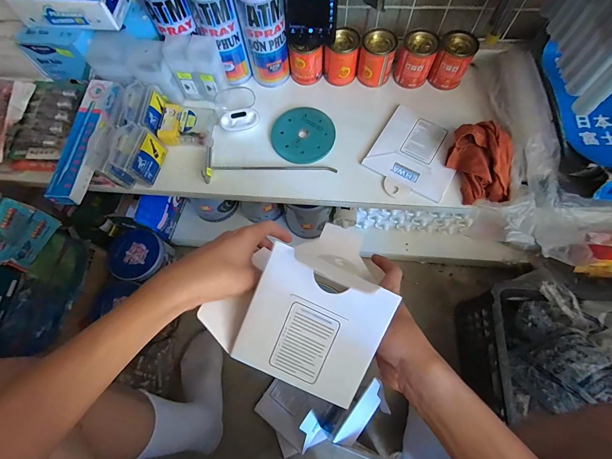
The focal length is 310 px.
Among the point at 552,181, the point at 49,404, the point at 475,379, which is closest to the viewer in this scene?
the point at 49,404

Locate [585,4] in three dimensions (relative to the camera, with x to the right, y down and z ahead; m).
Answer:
(0.333, -0.269, 0.365)

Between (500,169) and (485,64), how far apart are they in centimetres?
22.0

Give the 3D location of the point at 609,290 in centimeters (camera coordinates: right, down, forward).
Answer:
(58.1, 11.7, 58.5)

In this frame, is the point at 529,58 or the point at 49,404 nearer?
the point at 49,404

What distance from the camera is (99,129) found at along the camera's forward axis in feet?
1.465

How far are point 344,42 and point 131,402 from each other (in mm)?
633

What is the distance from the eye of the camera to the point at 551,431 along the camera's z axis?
0.336 m

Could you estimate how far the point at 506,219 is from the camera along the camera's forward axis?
0.406m

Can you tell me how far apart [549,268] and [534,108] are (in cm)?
41.6

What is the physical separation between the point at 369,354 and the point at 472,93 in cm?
47.6

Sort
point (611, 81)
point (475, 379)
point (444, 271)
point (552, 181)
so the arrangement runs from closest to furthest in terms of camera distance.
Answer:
point (611, 81) < point (552, 181) < point (475, 379) < point (444, 271)

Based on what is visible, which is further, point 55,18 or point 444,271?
point 444,271

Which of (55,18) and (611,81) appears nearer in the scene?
(611,81)

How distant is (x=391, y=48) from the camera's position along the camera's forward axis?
1.569 ft

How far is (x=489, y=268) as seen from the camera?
29.82 inches

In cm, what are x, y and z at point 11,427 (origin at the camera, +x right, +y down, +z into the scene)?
(-19.7, 13.3, 20.5)

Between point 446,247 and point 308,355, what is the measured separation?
0.537m

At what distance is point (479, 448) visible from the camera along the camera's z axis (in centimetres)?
23.7

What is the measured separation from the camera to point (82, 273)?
589 mm

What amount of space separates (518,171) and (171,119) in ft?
1.711

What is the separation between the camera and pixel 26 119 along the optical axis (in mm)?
464

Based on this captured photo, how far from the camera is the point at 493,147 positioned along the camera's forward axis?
1.394ft
